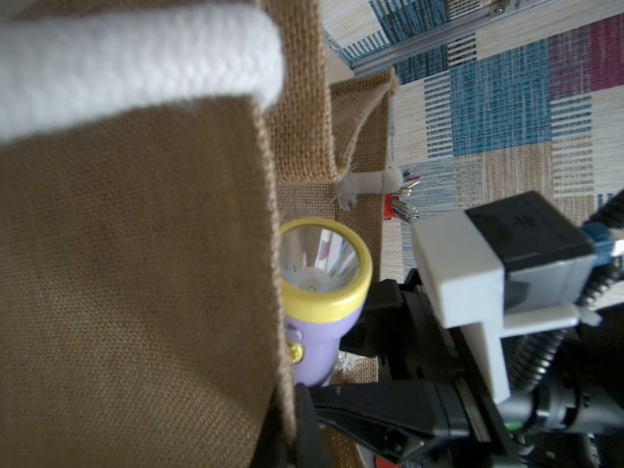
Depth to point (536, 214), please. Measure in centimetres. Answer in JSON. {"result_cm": 10.0}
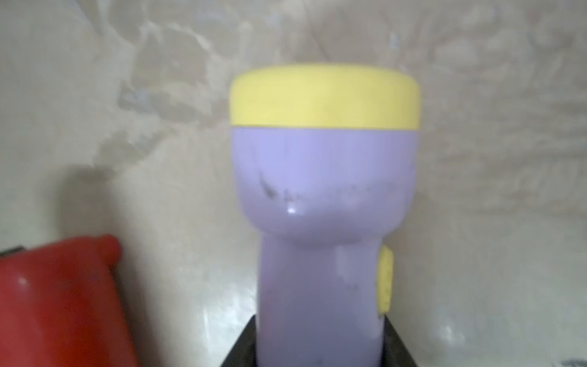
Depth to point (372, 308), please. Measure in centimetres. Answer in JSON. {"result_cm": 7.0}
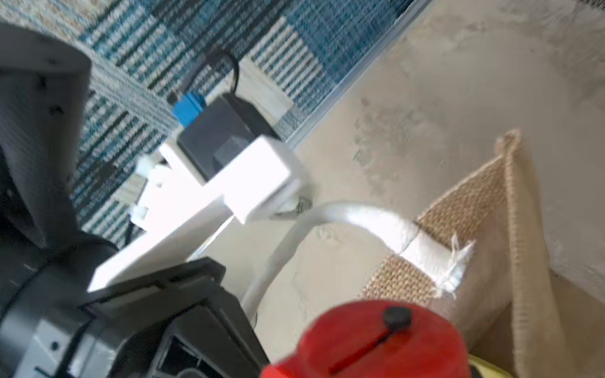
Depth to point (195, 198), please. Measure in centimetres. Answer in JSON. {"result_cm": 17.4}
